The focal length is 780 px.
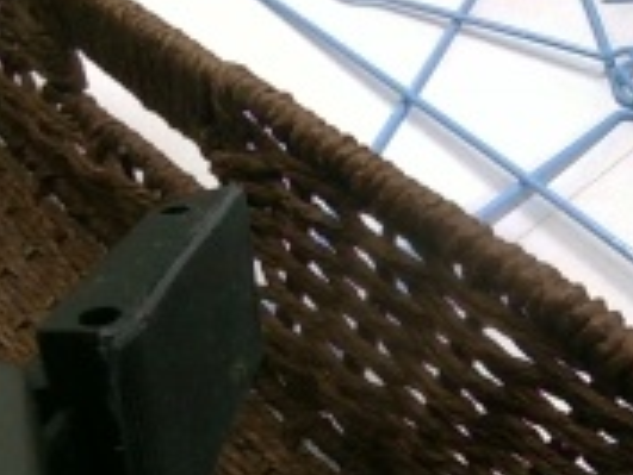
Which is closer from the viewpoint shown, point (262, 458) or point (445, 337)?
point (445, 337)

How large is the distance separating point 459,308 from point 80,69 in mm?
166

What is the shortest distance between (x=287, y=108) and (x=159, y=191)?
0.264 ft

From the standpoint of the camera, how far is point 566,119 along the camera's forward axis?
0.36 meters

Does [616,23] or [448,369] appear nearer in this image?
[448,369]

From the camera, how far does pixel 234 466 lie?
0.24 meters

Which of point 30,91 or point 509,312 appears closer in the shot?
point 509,312

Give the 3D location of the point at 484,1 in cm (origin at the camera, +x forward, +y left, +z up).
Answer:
(43.4, -9.4, 13.0)

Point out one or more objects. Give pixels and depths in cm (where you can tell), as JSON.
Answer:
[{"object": "basket wall", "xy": [484, 241], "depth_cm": 14.6}, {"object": "crossed hangers", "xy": [609, 58]}]

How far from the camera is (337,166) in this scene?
0.17m

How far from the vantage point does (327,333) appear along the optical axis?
0.663ft

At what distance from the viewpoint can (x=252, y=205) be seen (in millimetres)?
210

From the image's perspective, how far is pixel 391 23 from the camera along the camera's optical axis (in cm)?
41.8

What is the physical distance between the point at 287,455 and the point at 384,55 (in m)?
0.23

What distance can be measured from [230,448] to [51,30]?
0.14 meters

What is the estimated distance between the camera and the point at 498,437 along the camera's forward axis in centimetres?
16.5

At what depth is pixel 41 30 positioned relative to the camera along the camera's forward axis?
0.26 meters

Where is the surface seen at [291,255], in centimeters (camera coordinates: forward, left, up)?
(20.3, 0.6, -0.5)
